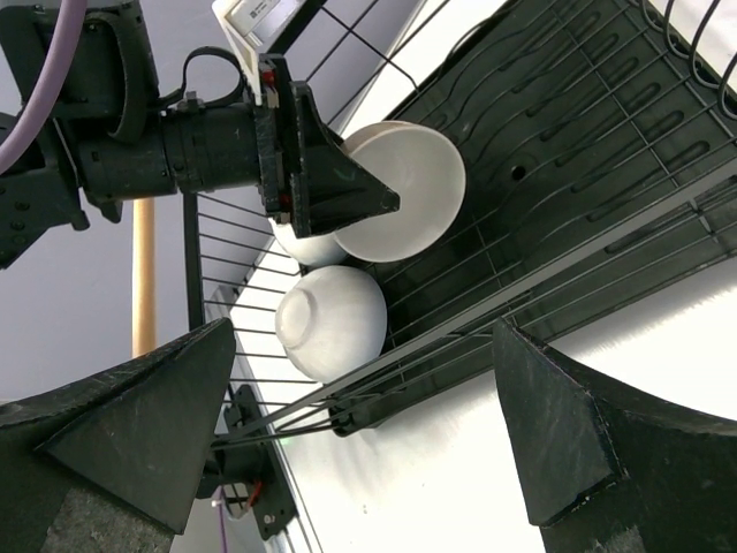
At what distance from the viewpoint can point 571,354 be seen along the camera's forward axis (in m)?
0.36

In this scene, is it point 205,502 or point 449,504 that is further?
point 205,502

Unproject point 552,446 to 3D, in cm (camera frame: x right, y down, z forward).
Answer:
(3.7, 3.7, 9.6)

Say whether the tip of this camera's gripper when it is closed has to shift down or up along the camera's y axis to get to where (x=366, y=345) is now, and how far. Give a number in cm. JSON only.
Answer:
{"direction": "down", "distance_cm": 4.5}

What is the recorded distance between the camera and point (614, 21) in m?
0.36

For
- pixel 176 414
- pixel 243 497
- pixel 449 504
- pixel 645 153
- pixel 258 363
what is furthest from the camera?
pixel 258 363

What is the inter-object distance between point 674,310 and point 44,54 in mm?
416

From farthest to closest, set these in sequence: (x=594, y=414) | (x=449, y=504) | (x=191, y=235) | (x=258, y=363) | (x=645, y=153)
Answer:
(x=258, y=363)
(x=191, y=235)
(x=449, y=504)
(x=645, y=153)
(x=594, y=414)

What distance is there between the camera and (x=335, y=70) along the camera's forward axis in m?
0.62

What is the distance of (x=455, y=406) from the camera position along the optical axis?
1.385 ft

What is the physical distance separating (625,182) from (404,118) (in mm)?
249

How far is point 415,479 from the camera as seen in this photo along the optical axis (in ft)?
1.44

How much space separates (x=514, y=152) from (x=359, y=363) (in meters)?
0.23

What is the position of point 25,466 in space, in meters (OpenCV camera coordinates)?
(-0.049, 0.027, 0.062)

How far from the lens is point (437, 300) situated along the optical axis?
429 millimetres

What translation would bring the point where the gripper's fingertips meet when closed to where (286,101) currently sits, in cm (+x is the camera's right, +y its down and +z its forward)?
(-5.3, -12.7, 13.6)

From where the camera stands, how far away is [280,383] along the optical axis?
0.61 m

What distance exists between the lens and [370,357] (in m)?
0.41

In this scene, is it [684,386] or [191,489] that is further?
[684,386]

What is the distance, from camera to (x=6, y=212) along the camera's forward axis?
255mm

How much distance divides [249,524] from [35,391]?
0.44m

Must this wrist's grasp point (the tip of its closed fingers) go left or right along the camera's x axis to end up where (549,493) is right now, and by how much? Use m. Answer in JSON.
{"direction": "right", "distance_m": 0.043}

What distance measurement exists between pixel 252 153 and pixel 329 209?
6.4 cm

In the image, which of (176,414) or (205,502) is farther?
(205,502)

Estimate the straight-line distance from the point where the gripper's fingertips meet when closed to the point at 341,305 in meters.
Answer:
0.25

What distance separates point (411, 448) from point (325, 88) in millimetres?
482

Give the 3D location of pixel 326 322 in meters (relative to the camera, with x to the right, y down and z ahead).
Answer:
(-0.044, 0.042, 0.393)
